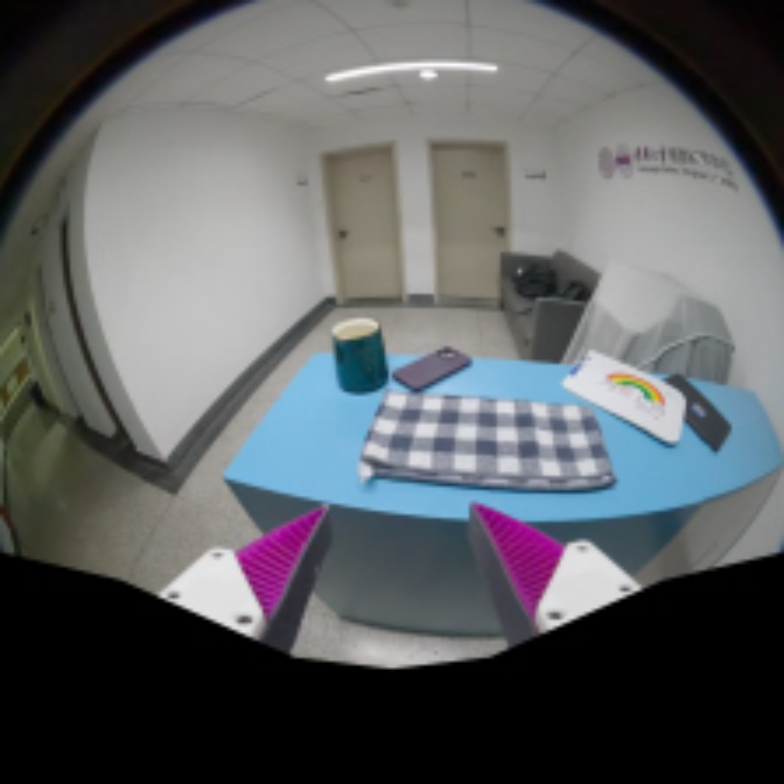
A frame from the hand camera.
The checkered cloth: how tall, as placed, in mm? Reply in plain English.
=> As it sits, the checkered cloth is 22 millimeters tall.
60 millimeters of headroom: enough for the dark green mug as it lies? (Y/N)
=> N
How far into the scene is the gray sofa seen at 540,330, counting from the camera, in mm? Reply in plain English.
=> In camera coordinates, the gray sofa seen at 540,330 has a depth of 1752 millimeters.
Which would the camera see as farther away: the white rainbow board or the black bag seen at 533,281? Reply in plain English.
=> Of the white rainbow board and the black bag seen at 533,281, the one sitting further away is the black bag.
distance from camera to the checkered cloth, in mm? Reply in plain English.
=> In camera coordinates, the checkered cloth has a depth of 452 millimeters.
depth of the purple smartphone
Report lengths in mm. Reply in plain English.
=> Relative to the camera, the purple smartphone sits at a depth of 628 millimeters.
